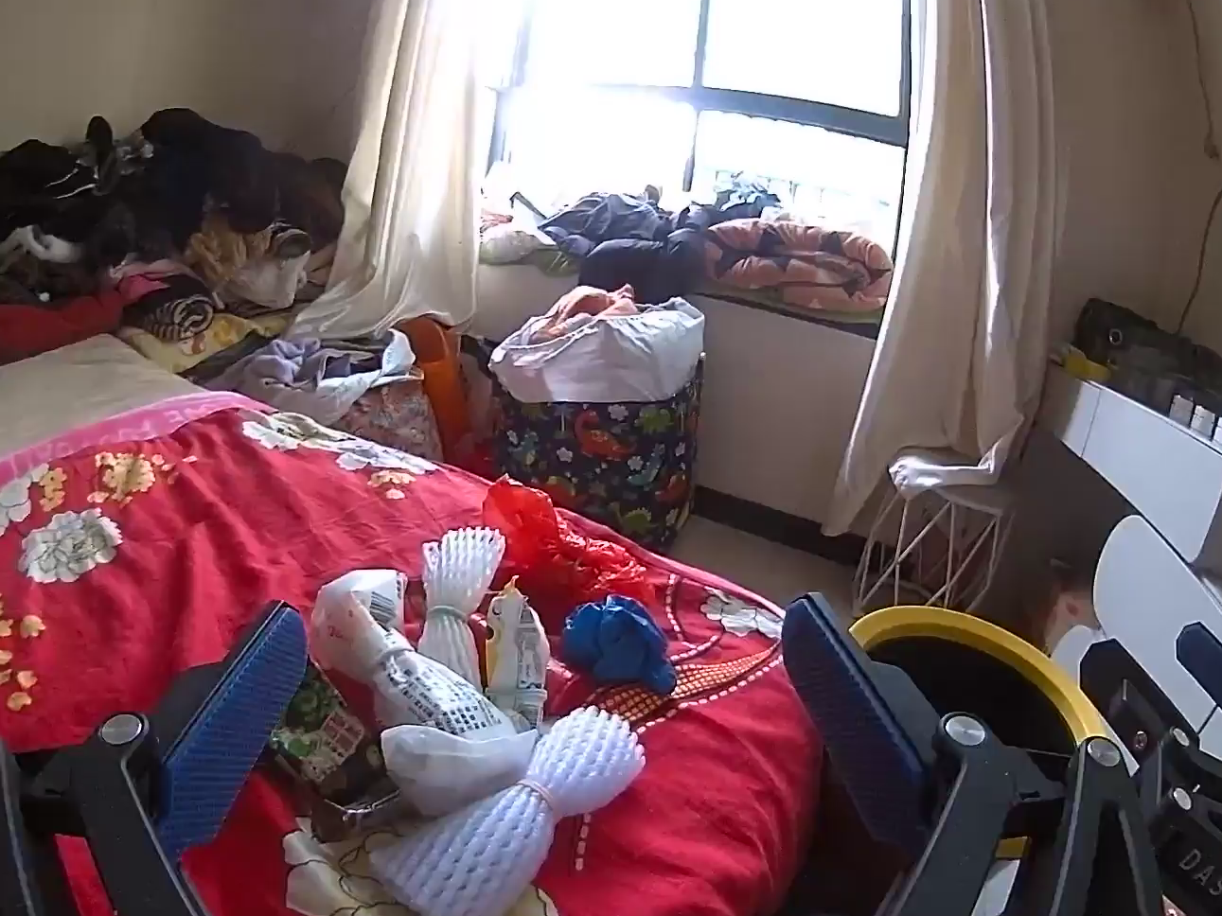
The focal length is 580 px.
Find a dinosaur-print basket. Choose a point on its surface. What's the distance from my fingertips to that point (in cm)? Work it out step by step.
Where the fingertips would meet: pixel (536, 601), depth ~ 13.1 cm
Dinosaur-print basket: pixel (619, 465), depth ~ 128.9 cm
Forward = object depth - fingertip depth = 128.9 - 13.1 = 115.8 cm
Right of the fingertips ~ 18.3 cm
Down from the fingertips ~ -0.1 cm
Distance = sqrt(forward**2 + right**2 + down**2) = sqrt(115.8**2 + 18.3**2 + (-0.1)**2) = 117.2 cm
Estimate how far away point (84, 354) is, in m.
1.039
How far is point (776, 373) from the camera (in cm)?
146.1
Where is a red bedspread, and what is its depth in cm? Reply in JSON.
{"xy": [45, 558], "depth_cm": 35.3}
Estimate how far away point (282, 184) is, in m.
1.599
